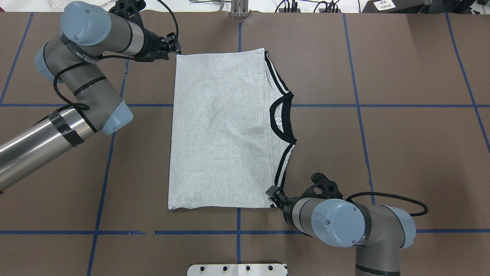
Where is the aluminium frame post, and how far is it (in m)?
(239, 8), 0.991 m
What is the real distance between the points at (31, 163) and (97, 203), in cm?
30.7
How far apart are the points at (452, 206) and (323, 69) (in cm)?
57.9
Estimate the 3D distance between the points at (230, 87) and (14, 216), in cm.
73.6
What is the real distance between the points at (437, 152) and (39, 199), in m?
1.22
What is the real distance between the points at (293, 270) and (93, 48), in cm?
71.2
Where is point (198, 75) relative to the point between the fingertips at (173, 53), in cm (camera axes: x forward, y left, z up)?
12.3, -5.4, -3.7
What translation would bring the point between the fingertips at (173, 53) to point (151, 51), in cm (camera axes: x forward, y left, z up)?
-14.7, 1.2, -4.1
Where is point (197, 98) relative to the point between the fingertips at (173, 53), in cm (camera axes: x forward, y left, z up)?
9.6, -5.5, -12.0
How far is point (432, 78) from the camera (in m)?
0.94
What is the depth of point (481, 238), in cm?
76.3
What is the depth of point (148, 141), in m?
0.85
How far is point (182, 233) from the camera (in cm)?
75.7
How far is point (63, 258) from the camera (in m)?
0.73
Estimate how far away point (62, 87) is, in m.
0.91
